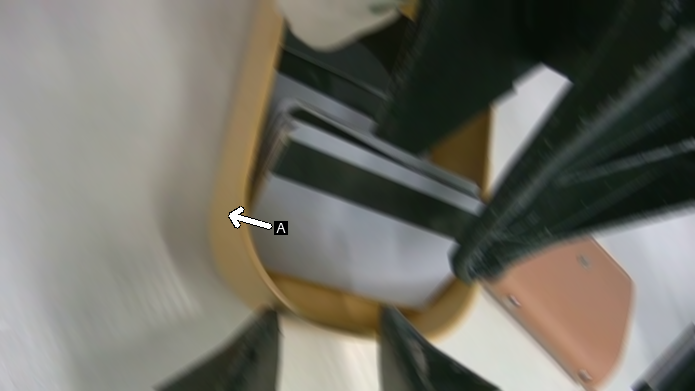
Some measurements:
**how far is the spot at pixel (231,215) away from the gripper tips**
About 4.4 centimeters.

